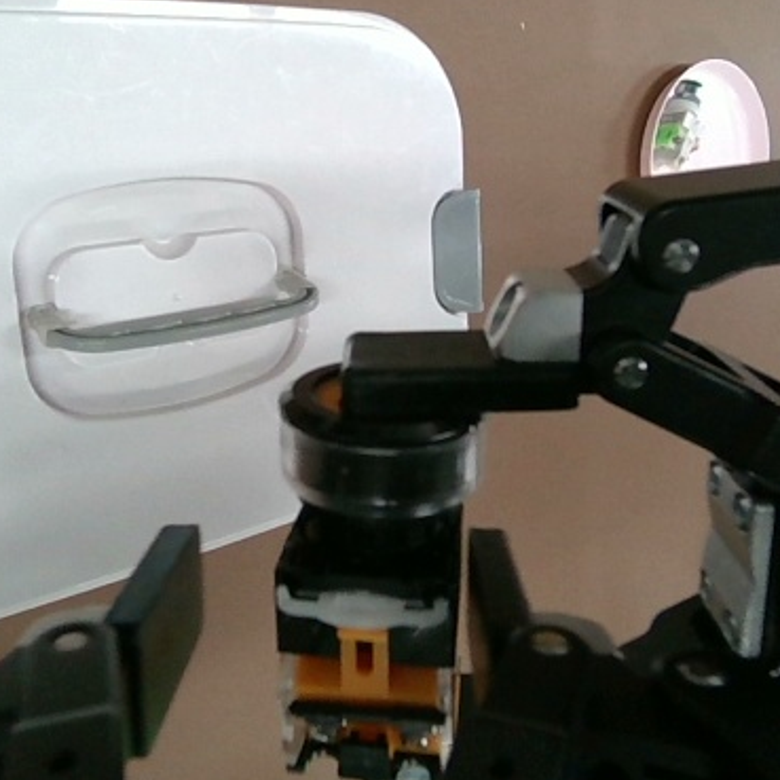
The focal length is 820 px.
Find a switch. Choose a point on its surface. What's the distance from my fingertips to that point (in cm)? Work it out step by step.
Where the fingertips would meet: at (331, 597), depth ≈ 16.4 cm
Switch: at (370, 563), depth ≈ 12.5 cm
Forward = object depth - fingertip depth = 12.5 - 16.4 = -3.9 cm
Right of the fingertips ≈ 0.9 cm
Down from the fingertips ≈ -2.0 cm
Straight-line distance = sqrt(forward^2 + right^2 + down^2) = sqrt((-3.9)^2 + 0.9^2 + (-2.0)^2) = 4.5 cm
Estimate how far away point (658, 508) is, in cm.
81.1
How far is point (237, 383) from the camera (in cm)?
36.9
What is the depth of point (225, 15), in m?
0.343
